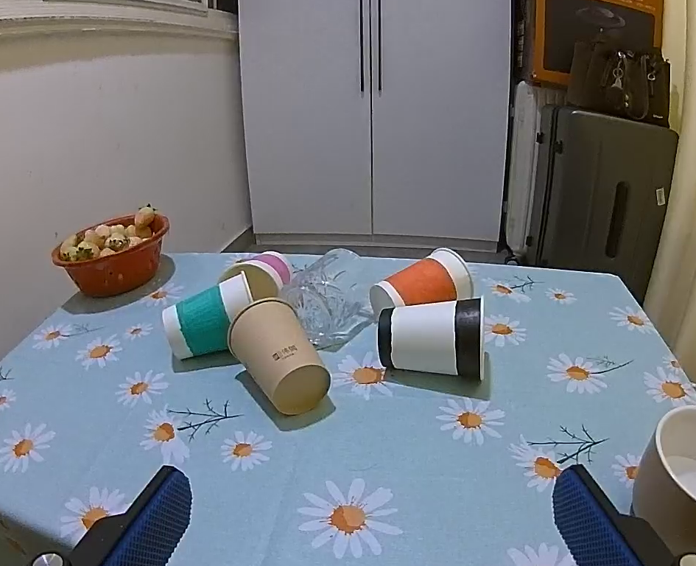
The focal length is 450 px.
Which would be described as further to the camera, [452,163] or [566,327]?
[452,163]

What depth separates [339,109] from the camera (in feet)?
5.279

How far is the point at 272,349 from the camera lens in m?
0.351

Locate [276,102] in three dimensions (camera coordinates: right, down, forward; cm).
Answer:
(-27.5, -69.8, 163.3)

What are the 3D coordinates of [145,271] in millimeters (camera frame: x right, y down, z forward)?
(-284, -23, 593)

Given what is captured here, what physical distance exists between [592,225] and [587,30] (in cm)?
61.8

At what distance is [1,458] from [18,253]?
59.1cm

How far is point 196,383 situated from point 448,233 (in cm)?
147.7

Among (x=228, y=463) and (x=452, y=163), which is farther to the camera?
(x=452, y=163)

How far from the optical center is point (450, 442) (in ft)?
1.051

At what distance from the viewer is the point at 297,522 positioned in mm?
261

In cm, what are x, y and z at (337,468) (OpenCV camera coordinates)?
(-0.8, 13.2, 30.4)

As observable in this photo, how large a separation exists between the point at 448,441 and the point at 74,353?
1.377 ft

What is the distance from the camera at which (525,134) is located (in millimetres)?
1417

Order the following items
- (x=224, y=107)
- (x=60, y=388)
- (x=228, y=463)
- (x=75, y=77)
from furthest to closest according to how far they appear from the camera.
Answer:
(x=224, y=107)
(x=75, y=77)
(x=60, y=388)
(x=228, y=463)

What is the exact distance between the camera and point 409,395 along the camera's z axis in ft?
1.229

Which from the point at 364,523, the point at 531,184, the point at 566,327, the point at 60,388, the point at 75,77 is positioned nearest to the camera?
the point at 364,523

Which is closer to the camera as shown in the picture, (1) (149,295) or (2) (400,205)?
(1) (149,295)

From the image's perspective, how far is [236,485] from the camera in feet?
0.953

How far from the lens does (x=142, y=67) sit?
106.8 centimetres

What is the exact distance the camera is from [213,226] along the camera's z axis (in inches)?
63.12

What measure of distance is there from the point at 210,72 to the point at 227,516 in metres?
1.548

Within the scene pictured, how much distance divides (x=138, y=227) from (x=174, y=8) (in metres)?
0.954
